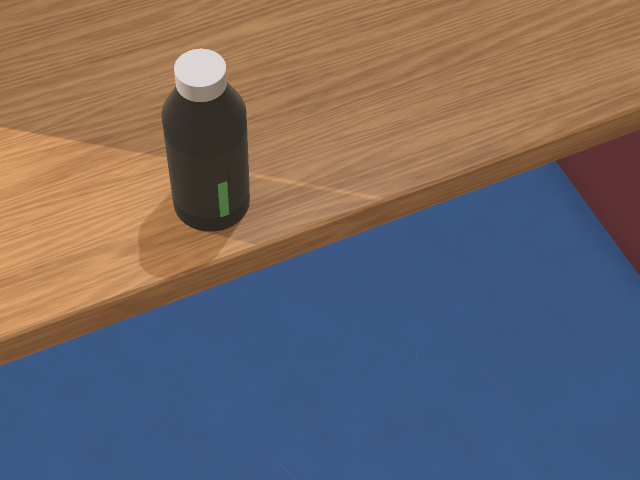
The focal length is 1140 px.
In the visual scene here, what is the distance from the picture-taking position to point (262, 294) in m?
1.529

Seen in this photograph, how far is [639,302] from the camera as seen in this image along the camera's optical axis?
1538 millimetres

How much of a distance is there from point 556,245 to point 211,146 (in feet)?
3.253

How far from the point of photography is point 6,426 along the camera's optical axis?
1411 millimetres

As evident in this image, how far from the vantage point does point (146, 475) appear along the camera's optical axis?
1380 millimetres

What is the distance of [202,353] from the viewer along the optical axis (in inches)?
58.12

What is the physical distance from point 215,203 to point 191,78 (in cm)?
10.0

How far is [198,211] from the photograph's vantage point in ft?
2.408

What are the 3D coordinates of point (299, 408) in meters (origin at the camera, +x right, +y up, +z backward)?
(-0.026, -0.212, -1.436)

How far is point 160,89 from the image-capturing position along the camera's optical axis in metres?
0.821

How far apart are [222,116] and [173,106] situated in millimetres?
30

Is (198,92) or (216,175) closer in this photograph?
(198,92)

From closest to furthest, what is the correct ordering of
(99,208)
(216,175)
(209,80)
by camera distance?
(209,80) → (216,175) → (99,208)

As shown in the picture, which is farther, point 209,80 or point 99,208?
point 99,208

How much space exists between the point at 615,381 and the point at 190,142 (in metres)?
0.946

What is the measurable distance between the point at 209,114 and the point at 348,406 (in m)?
0.827

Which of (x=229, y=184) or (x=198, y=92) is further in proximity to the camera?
(x=229, y=184)

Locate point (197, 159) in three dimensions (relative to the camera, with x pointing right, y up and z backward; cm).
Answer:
(-7.4, 4.9, -68.9)

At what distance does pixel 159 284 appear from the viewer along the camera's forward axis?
28.73 inches

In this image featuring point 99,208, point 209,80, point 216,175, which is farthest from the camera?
point 99,208

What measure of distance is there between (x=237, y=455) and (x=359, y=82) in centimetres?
69.5

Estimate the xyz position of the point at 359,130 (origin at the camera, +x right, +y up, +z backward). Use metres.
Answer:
(0.028, 0.077, -0.804)

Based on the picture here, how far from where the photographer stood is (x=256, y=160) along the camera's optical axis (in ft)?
2.580
